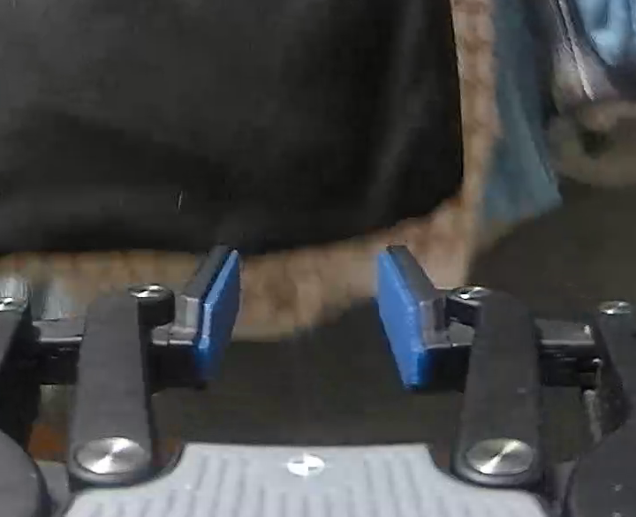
> Order the spot at 17,114 and the spot at 293,485 by distance to the camera: which is closest?
1. the spot at 17,114
2. the spot at 293,485
2
> Camera distance of the spot at 208,158?
1. 38.0 cm
2. 17.6 cm
2
> What is the distance between the camera and the spot at 628,281?
1. 30.0 cm
2. 14.1 cm
1
> Tell me how far into the scene the spot at 254,493 sits, measured from the camera.
1. 6.0 cm
2. 3.5 cm
1
> Could you estimate how far the spot at 517,166 is from the camera?
1. 65.6 cm
2. 24.2 cm
3. 39.8 cm
4. 14.7 cm
2
